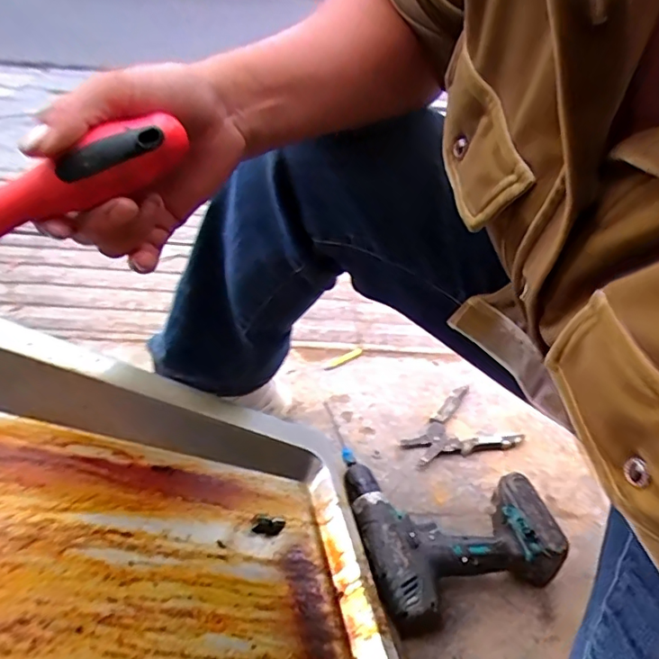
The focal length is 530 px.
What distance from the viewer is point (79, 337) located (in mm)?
820

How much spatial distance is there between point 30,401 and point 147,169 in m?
0.281

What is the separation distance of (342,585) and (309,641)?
0.221 ft

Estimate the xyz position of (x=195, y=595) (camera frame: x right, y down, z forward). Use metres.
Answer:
(-0.103, 0.205, 0.409)

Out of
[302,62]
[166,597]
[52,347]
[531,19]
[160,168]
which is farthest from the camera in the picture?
[52,347]

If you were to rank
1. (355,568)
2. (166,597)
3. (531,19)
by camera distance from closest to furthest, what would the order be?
(531,19) → (166,597) → (355,568)

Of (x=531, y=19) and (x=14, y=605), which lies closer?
(x=531, y=19)

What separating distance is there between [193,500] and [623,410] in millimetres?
384

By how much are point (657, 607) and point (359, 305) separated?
2.286 feet

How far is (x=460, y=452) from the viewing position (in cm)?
72.1

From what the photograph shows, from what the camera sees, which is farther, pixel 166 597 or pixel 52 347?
pixel 52 347

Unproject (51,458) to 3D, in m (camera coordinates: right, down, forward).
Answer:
(-0.219, 0.102, 0.419)

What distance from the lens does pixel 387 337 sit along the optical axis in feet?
2.963

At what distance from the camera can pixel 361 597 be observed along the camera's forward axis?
1.580 feet

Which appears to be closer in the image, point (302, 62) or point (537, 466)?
point (302, 62)

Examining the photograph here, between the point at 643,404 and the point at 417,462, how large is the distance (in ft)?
1.788

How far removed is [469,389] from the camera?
81.4cm

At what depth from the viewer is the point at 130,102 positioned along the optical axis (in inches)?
9.84

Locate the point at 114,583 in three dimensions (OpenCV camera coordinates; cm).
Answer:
(-15.3, 18.2, 37.9)

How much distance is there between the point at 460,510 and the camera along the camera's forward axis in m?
0.658

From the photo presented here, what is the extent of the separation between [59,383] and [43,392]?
1.4 centimetres

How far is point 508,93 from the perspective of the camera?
0.248m

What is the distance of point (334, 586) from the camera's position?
0.497 metres
